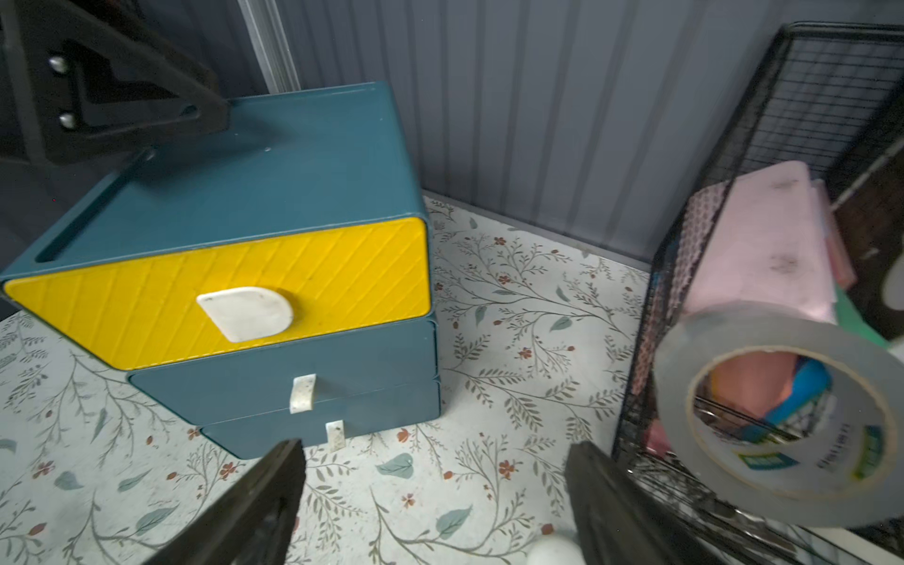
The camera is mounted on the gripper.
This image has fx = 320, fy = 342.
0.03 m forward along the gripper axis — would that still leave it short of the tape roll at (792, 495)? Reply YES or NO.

YES

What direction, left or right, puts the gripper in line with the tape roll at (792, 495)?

Going by the photo, right.

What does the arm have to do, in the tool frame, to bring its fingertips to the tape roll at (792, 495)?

It's 0.193 m to the right, 0.090 m down and 0.044 m forward in the gripper's frame.

